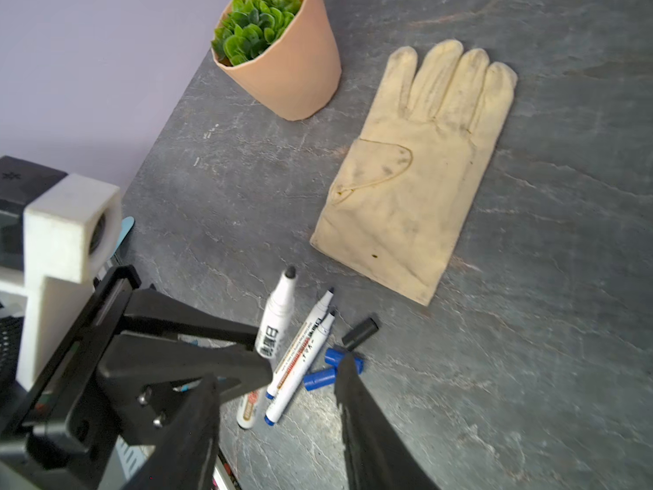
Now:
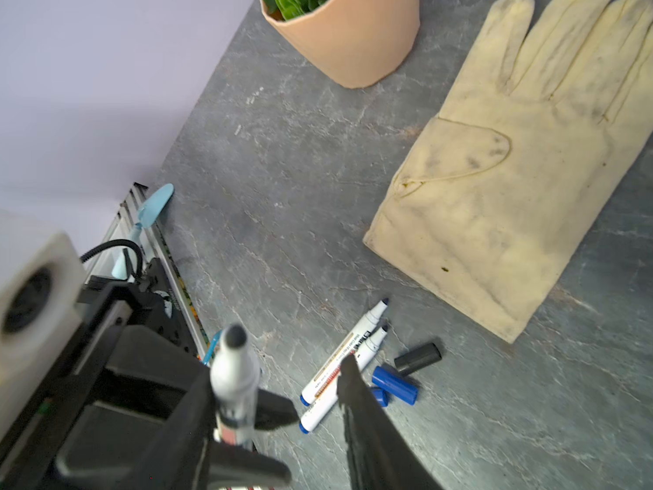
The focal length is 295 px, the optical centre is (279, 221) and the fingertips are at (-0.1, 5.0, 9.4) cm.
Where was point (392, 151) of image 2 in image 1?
[328, 168]
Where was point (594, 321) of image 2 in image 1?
[480, 278]
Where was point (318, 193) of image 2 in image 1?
[271, 209]
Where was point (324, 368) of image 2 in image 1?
[284, 359]
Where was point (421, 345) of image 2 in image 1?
[362, 322]
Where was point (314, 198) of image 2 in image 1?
[267, 213]
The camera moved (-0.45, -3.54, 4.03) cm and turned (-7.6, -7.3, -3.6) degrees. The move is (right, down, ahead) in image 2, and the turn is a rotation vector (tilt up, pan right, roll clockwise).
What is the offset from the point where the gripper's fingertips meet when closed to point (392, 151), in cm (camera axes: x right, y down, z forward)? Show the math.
Same point in image 1: (328, 168)
Lens distortion: small
Without the rotation = (328, 168) rotated by (7.6, 7.3, 3.6) degrees = (375, 129)
Parallax in y = 129 - 151 = -22 px
Pixels from centre = 129 - 221 = -92 px
Depth = (focal length · move down - pixels from centre · move ahead) / parallax = (295 · (-3.54) - (-92) · 4.03) / (-22) = (-1044.3 - (-370.76)) / (-22) = -673.54 / (-22) = 30.6 cm
Right of the camera ≈ 11.7 cm
Down from the camera ≈ -6.8 cm
From the fingertips = (right, down, depth) - fingertips = (11.7, -6.8, 30.6) - (-0.1, 5.0, 9.4) = (11.8, -11.8, 21.2) cm
If I closed now, would that point be between the fingertips? no
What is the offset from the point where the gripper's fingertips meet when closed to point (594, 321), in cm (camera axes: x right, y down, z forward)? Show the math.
Same point in image 1: (480, 278)
Lens distortion: small
Without the rotation = (480, 278) rotated by (7.6, 7.3, 3.6) degrees = (532, 257)
Parallax in y = 257 - 321 = -64 px
Pixels from centre = 257 - 221 = 36 px
Depth = (focal length · move down - pixels from centre · move ahead) / parallax = (295 · (-3.54) - 36 · 4.03) / (-64) = (-1044.3 - 145.08) / (-64) = -1189.38 / (-64) = 18.6 cm
Right of the camera ≈ 19.9 cm
Down from the camera ≈ 6.0 cm
From the fingertips = (right, down, depth) - fingertips = (19.9, 6.0, 18.6) - (-0.1, 5.0, 9.4) = (20.0, 1.0, 9.2) cm
If I closed now, would that point be between the fingertips? no
